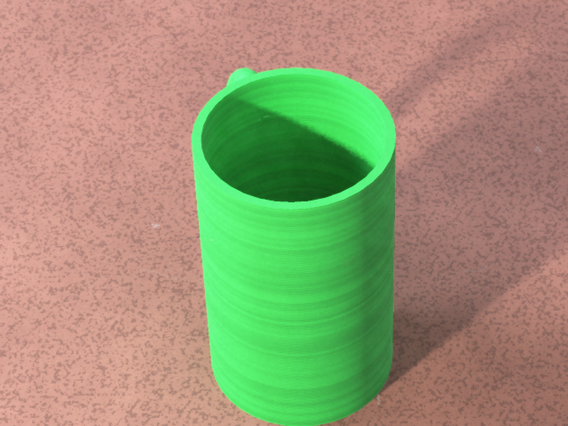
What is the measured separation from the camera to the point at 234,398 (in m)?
0.678

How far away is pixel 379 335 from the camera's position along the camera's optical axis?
0.660 meters

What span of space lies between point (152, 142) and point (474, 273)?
0.145m

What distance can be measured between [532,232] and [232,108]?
15.3 centimetres

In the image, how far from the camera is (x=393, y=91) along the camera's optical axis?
2.596ft

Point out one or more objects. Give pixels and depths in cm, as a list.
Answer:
- mug (301, 257): 61.1 cm

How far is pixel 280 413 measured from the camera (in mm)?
669

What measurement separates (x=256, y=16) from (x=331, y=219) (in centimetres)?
24.3

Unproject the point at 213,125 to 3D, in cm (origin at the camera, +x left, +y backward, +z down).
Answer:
(2.3, -63.2, -2.9)

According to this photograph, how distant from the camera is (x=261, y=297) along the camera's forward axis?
24.71 inches

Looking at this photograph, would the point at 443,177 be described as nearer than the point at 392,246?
No

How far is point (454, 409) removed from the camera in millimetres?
676

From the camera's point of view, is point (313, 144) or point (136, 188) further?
point (136, 188)

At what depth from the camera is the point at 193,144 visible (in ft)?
2.022

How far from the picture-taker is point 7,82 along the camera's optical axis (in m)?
0.802

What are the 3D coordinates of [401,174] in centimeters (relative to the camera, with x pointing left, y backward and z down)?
(-4.6, -75.8, -1.5)

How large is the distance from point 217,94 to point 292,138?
0.039 meters

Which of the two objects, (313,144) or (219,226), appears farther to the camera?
(313,144)
